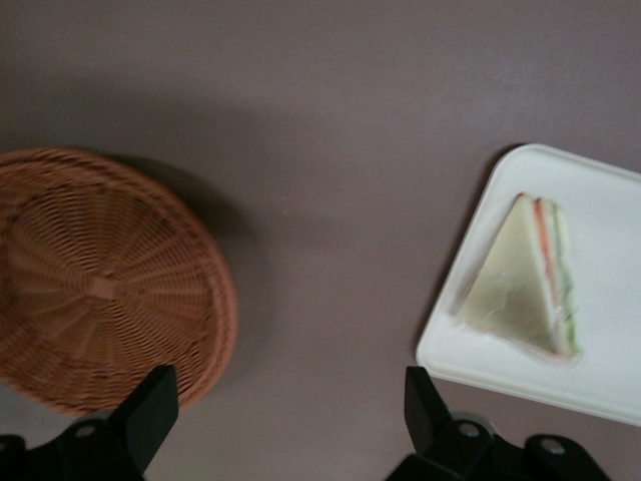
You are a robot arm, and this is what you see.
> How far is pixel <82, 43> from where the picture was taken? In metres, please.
0.340 m.
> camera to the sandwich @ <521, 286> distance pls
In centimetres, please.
40.9 cm.
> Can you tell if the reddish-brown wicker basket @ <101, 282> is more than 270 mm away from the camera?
Yes.
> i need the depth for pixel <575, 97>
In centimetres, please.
34.7 cm.
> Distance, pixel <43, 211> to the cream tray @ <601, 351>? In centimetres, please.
61.4 cm.
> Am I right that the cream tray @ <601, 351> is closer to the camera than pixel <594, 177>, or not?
No.
